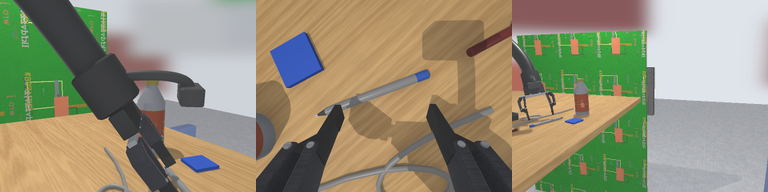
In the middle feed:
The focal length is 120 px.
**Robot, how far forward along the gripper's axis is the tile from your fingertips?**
5.8 centimeters.

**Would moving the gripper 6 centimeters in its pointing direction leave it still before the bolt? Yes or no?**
No.

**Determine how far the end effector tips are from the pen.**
2.6 centimeters.

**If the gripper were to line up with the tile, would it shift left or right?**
Left.

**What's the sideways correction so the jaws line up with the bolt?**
10.8 centimeters right.

